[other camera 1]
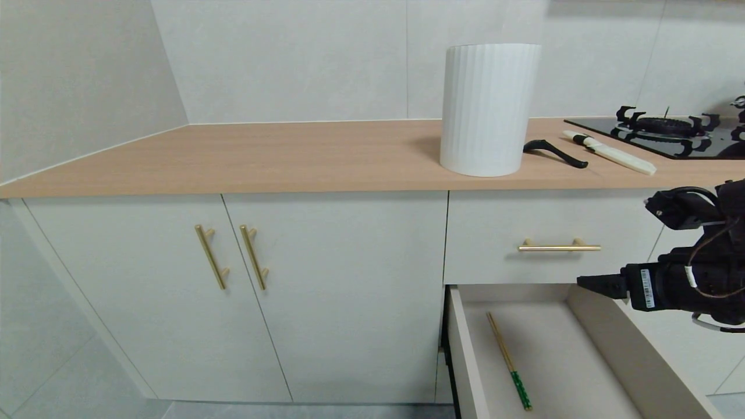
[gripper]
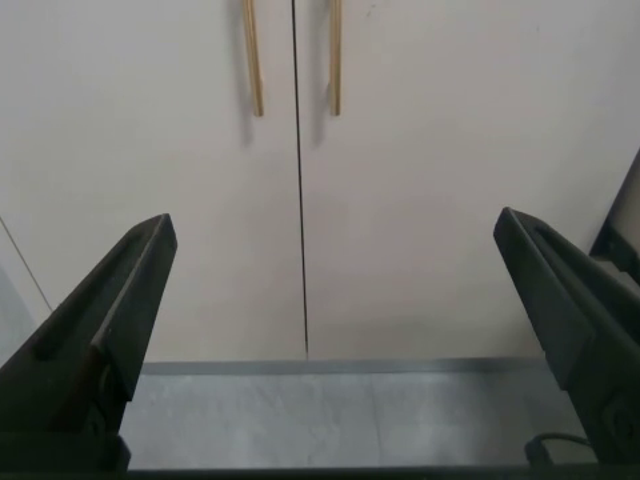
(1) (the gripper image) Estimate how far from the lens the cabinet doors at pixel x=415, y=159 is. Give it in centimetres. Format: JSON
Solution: {"estimate_cm": 53.0}
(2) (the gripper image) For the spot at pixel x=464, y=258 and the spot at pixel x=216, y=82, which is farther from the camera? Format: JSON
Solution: {"estimate": "spot at pixel x=464, y=258"}
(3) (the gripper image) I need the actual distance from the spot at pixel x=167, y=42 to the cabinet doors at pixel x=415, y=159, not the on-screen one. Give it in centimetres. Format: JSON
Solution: {"estimate_cm": 30.8}
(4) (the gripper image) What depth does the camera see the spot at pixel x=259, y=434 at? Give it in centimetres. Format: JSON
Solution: {"estimate_cm": 76.3}
